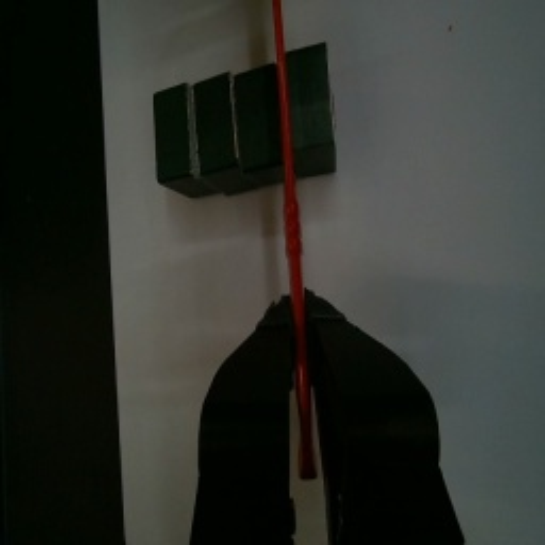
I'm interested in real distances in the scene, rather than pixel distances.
How far would I have to move to get from point [258, 382] to point [435, 456] in a straight line? No need to be exact.
In the real scene, point [258, 382] and point [435, 456] are separated by 4 cm, point to point.
How far would I have to move to get from point [411, 428] to point [233, 394] in a straight line? No need to be exact.
In the real scene, point [411, 428] and point [233, 394] are separated by 4 cm, point to point.
How far would I have to move to get from point [409, 388] to point [267, 399] in a straight line? No need to be exact.
In the real scene, point [409, 388] and point [267, 399] are separated by 3 cm, point to point.
How much distance separates the camera from point [267, 399]? No need to be exact.
The z-distance from the camera to point [267, 399] is 8 cm.
